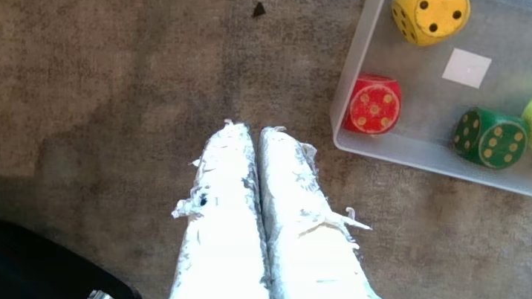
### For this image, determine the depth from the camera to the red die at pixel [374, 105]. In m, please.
0.436 m.

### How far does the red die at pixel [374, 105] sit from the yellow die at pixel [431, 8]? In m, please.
0.092 m.

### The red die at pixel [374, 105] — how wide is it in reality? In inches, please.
1.9 in.

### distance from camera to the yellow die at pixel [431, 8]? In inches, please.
15.9 in.

